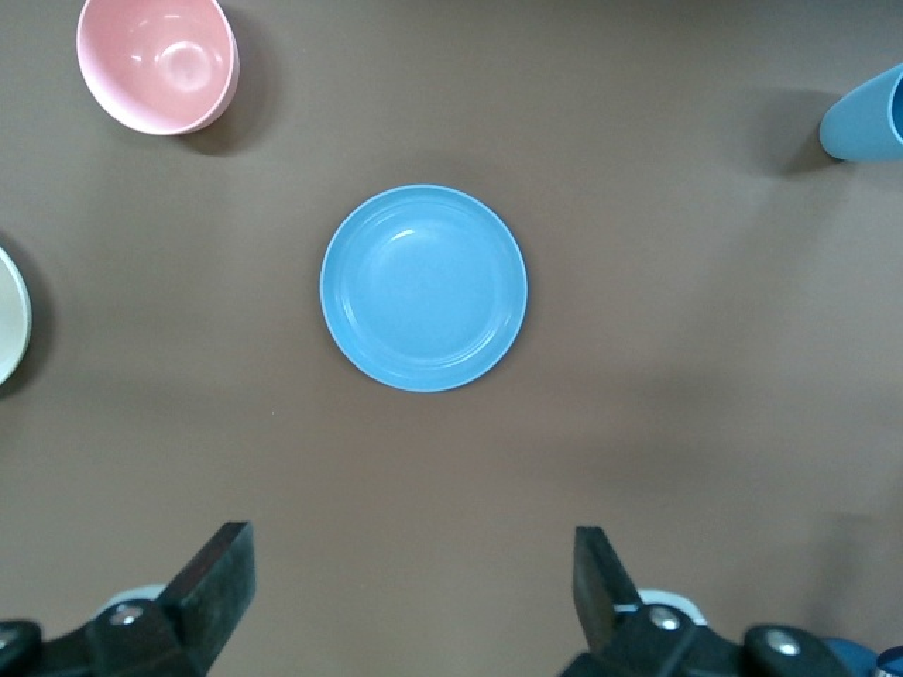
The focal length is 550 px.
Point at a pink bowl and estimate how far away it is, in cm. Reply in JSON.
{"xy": [158, 59], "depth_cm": 50.3}
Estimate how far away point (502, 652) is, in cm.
62.3
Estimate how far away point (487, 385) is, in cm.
56.6
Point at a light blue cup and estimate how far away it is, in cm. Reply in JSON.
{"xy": [861, 130], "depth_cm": 45.9}
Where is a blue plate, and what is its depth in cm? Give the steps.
Location: (425, 274)
Edge pixels: (320, 288), (526, 288)
Apparent size = 526 - 320 = 206 px
True size ≈ 20.1 cm
Depth = focal length * true size / apparent size = 550 * 20.1 / 206 = 53.7 cm
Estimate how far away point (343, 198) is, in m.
0.535
